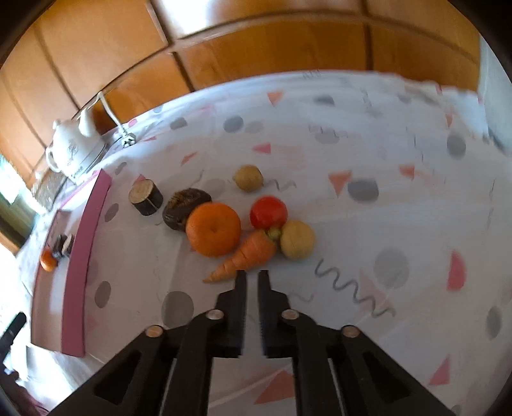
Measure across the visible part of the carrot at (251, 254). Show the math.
Real size ≈ 5.2 cm
Edges: (226, 279), (278, 229)
Size in the image = √((278 − 226)² + (279 − 229)²) = 72 px
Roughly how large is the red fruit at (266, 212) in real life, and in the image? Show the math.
Real size ≈ 2.7 cm
Edges: (250, 212), (287, 212)
Size in the image = 287 − 250 = 37 px
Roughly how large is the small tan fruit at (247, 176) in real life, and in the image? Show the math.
Real size ≈ 2.6 cm
Edges: (241, 166), (256, 190)
Size in the image = √((256 − 241)² + (190 − 166)²) = 28 px
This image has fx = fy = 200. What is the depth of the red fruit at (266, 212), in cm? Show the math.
Distance = focal length × real size ÷ size in the image = 200 × 2.7 ÷ 37 = 14.6 cm
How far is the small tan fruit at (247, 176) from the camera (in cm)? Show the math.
Distance = focal length × real size ÷ size in the image = 200 × 2.6 ÷ 28 = 18.6 cm
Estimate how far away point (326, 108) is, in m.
0.225
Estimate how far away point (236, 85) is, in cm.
32.0
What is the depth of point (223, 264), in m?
0.139
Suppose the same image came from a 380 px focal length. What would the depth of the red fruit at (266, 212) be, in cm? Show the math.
Distance = focal length × real size ÷ size in the image = 380 × 2.7 ÷ 37 = 27.7 cm
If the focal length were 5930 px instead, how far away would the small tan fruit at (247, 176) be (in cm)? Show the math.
Distance = focal length × real size ÷ size in the image = 5930 × 2.6 ÷ 28 = 550.6 cm
